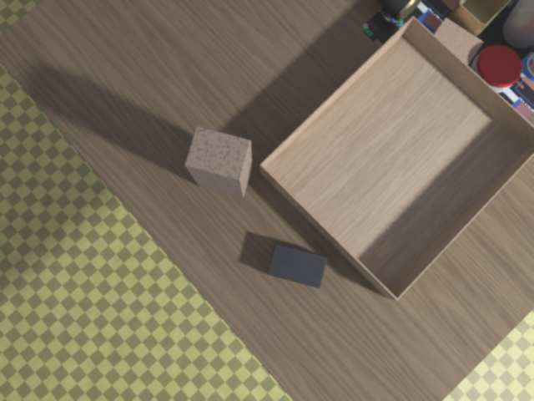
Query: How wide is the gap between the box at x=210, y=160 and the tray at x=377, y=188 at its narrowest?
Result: Around 1.6cm.
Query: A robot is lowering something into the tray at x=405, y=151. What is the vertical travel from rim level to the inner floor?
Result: Around 6.1cm.
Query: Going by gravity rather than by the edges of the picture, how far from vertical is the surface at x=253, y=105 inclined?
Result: Around 90°.
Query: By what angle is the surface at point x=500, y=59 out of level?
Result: Around 0°.
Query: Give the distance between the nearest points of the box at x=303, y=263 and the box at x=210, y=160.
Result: Around 10.1cm.
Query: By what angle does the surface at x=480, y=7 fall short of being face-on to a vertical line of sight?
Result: Around 0°.
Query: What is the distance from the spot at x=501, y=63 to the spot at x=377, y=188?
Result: Around 32.5cm.
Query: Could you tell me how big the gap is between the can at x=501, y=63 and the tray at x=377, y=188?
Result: Around 2.1cm.
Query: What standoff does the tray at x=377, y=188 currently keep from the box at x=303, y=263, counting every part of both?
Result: Around 2.7cm.
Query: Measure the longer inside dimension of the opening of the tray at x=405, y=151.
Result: Around 38.5cm.
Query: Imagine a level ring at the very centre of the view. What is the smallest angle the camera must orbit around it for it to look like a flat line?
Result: Around 82°.
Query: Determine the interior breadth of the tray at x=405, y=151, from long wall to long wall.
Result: Around 31.8cm.
